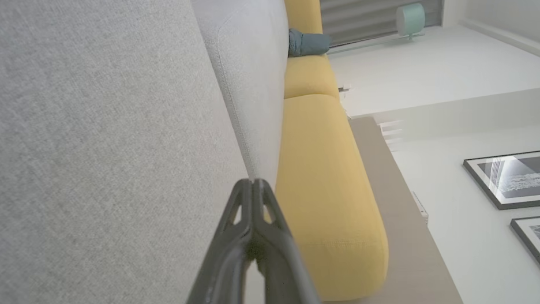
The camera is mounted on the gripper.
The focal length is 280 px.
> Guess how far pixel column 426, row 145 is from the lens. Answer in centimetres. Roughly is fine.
208 centimetres
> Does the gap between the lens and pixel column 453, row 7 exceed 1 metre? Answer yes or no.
yes
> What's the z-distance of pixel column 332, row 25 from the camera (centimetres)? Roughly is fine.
361 centimetres
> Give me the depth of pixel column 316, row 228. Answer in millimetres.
841 millimetres
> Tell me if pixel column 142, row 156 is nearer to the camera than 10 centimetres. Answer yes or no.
no
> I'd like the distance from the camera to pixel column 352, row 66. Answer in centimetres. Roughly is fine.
295 centimetres
